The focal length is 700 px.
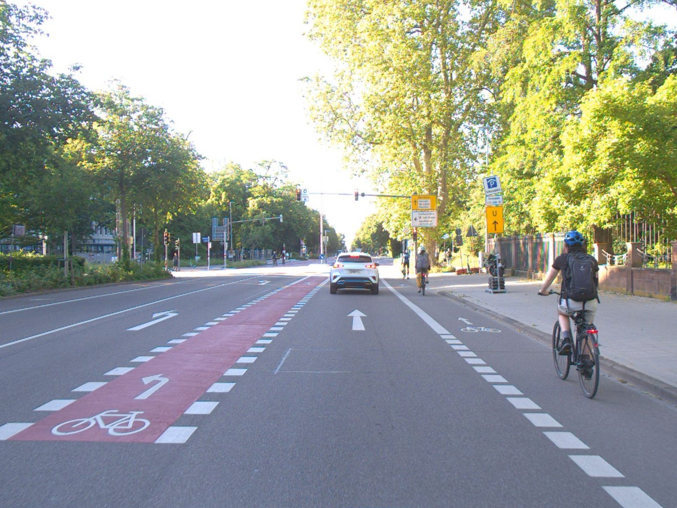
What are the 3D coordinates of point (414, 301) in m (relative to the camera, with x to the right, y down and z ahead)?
(2.32, 1.39, 21.32)

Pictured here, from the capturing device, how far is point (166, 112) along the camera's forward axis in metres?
42.4

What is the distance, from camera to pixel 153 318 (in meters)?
16.0

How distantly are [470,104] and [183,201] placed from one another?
2032cm

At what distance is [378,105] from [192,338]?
32.2 meters

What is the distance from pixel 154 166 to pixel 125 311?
24.7 meters

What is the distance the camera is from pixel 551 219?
24518mm

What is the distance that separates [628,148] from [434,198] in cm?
2897

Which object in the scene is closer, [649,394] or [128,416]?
[128,416]

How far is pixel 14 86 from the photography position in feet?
72.5

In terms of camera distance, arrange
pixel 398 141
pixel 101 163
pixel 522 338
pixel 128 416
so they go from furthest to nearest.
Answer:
pixel 398 141 > pixel 101 163 > pixel 522 338 > pixel 128 416

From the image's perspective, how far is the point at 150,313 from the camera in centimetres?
1721

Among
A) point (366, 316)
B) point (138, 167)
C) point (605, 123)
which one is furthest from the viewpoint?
point (138, 167)

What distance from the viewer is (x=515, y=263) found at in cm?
3639

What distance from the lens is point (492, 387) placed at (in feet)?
25.9

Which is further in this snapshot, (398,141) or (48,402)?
(398,141)

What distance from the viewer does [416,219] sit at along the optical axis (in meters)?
49.3

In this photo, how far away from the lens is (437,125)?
176ft

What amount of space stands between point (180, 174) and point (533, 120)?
68.7ft

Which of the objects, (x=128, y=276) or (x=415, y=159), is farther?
(x=415, y=159)

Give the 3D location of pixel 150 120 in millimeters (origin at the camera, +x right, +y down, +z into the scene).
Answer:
(-10634, -7181, 39340)

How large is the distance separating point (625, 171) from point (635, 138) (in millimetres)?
938

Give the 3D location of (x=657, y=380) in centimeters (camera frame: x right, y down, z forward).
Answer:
(363, 138, 791)
